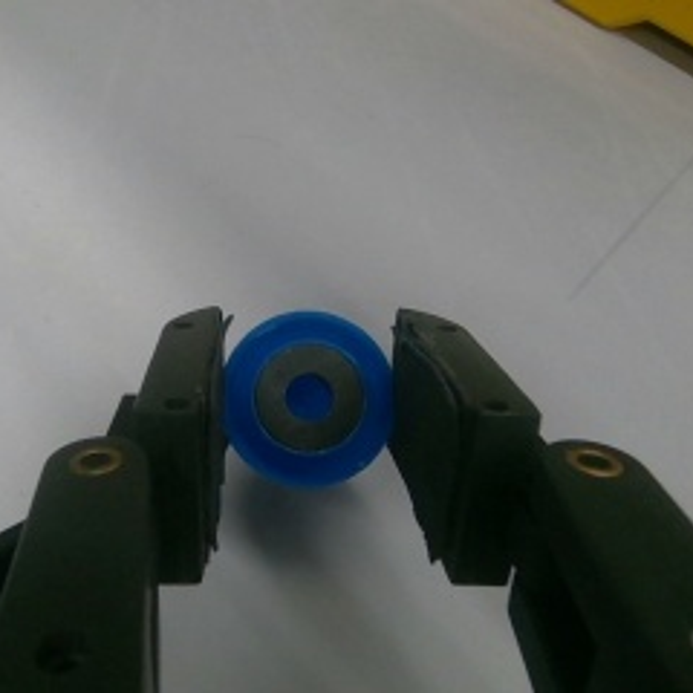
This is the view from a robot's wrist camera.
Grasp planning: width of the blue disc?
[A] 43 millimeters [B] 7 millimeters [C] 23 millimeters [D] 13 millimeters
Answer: [C]
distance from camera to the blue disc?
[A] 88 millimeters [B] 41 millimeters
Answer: [A]
